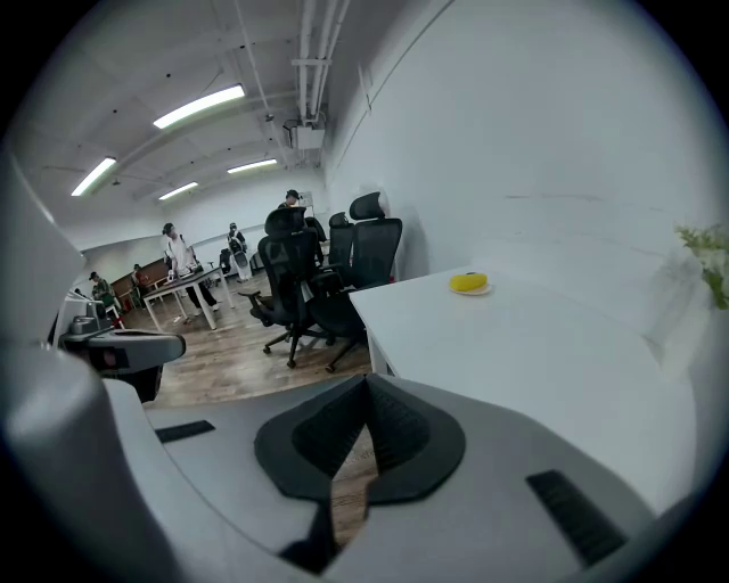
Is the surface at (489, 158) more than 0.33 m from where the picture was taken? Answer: yes
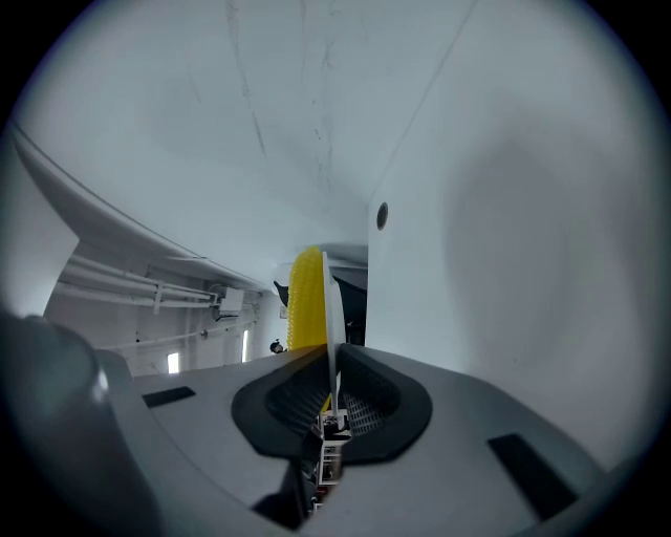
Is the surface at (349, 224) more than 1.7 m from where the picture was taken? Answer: no
